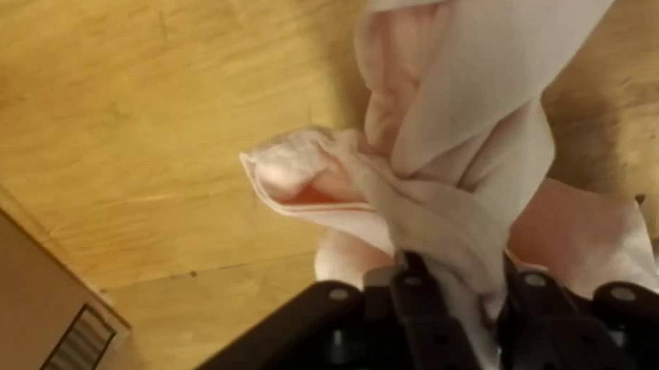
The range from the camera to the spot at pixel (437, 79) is one hundred forty-nine millimetres.
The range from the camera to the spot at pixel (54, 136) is three hundred twenty-seven millimetres.
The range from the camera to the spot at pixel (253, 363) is ninety-seven millimetres.
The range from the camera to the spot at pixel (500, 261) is one hundred forty-one millimetres.
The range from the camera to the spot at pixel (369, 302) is one hundred twenty-six millimetres.
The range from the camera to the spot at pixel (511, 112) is one hundred fifty millimetres.
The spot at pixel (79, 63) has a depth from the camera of two hundred eighty-nine millimetres.
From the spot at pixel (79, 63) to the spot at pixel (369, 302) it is two hundred thirty-seven millimetres.
